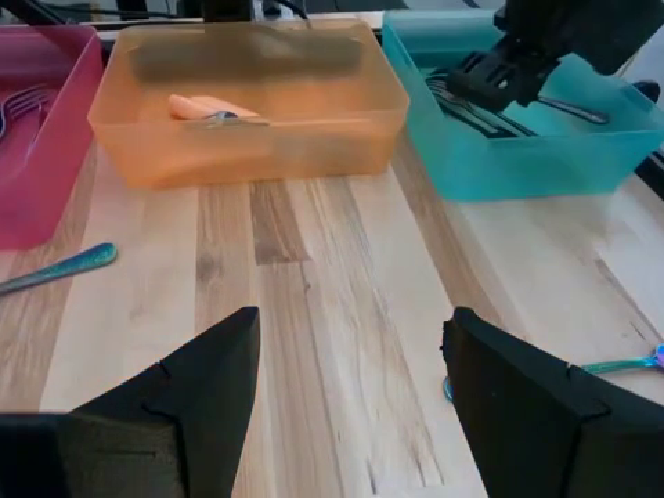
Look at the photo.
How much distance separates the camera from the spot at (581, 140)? Measured from the camera, the spot at (581, 140) is 35.3 cm away.
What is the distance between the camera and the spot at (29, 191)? The distance between the lens and the spot at (29, 191) is 29.7 cm.
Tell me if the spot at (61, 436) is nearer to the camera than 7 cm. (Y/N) Y
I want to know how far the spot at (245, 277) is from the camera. The spot at (245, 277) sits 31.9 cm from the camera.
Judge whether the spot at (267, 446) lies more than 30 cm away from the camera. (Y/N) N
